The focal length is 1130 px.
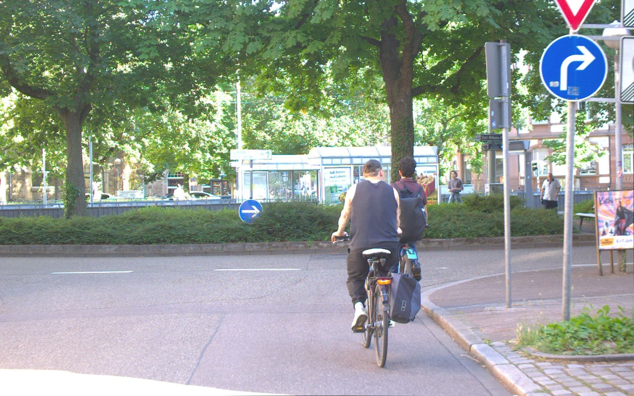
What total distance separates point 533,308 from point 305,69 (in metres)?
18.6

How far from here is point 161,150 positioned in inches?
2769

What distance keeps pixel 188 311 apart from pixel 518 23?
57.6 feet

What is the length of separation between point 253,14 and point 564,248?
8.85m

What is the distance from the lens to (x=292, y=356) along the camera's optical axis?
998 centimetres

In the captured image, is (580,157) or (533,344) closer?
(533,344)

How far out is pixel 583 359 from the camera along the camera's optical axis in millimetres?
9251

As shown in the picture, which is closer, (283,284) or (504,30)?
(283,284)

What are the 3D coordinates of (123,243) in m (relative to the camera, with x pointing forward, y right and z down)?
(27.09, -4.58, 1.18)

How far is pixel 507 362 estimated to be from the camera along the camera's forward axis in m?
9.43

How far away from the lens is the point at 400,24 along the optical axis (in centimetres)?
2896

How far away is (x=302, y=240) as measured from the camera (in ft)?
87.0

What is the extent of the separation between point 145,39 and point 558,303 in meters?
21.1

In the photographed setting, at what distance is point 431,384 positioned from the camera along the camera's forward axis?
8.68 meters

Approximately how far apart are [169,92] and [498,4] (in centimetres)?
1121

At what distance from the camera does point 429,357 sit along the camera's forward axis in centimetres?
1002

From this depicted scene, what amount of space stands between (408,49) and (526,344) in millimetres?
18373

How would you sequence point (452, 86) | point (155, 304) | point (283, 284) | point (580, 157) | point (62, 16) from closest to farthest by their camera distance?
point (155, 304), point (283, 284), point (62, 16), point (452, 86), point (580, 157)

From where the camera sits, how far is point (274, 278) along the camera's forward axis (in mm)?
18004

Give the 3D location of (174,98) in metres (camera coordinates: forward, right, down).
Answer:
(33.48, -4.15, -2.80)

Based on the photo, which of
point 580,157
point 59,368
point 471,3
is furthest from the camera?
point 580,157

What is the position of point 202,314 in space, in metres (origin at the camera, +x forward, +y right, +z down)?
(13.13, -1.30, 1.39)

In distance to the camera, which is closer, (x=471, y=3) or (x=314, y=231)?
(x=471, y=3)
